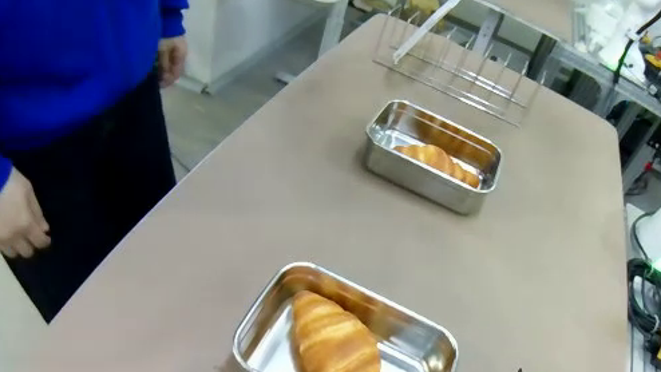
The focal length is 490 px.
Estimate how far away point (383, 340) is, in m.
0.48
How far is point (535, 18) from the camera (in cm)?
167.9
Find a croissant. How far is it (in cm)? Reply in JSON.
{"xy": [337, 356], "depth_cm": 41.9}
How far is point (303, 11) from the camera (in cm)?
269.8
